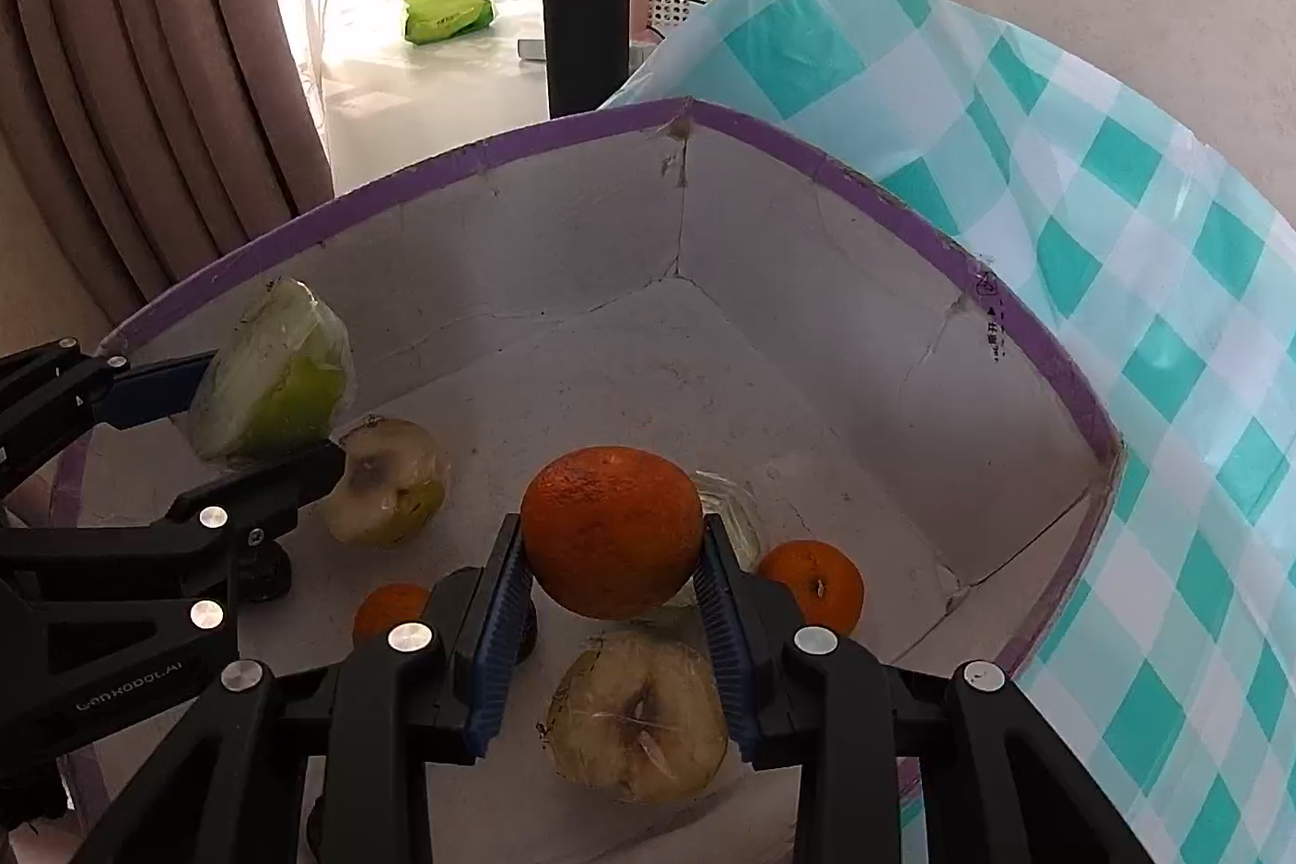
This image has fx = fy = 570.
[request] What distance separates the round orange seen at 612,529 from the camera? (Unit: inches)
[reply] 4.0 inches.
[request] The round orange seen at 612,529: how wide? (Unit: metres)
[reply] 0.036 metres.
